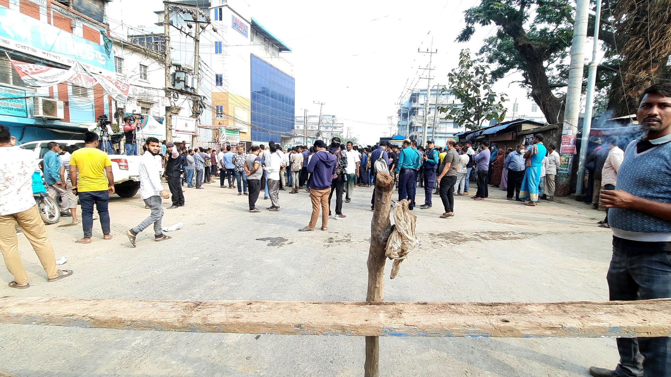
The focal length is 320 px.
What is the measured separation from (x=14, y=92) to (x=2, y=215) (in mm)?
16257

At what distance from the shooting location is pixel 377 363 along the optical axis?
1.85 metres

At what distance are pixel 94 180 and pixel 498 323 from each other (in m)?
5.79

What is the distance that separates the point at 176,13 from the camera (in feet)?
55.2

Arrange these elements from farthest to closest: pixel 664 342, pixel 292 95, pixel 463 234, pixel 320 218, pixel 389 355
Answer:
pixel 292 95 > pixel 320 218 > pixel 463 234 > pixel 389 355 > pixel 664 342

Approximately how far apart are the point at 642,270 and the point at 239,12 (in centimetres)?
4856

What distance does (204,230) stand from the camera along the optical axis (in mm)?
6246

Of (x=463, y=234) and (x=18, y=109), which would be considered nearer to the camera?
(x=463, y=234)

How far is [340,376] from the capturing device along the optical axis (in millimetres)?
2240

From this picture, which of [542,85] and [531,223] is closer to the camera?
[531,223]

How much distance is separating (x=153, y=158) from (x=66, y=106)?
55.0 ft

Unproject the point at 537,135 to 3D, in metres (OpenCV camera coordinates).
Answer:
(5.31, -1.38, 8.47)

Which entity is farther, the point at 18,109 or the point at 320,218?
the point at 18,109

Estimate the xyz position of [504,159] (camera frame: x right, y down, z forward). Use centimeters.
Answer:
(729, -126, 1398)

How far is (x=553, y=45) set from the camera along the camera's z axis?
637 inches

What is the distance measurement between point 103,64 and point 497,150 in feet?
70.1

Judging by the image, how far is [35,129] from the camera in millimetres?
16062

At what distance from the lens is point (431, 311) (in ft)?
5.16

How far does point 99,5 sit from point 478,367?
25.6 m

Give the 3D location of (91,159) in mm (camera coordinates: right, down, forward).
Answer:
(-3775, -446, 4996)

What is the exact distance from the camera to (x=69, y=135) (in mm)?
17547

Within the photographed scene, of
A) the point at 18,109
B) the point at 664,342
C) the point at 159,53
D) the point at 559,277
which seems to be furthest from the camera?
the point at 159,53

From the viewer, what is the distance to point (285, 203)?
9500 mm
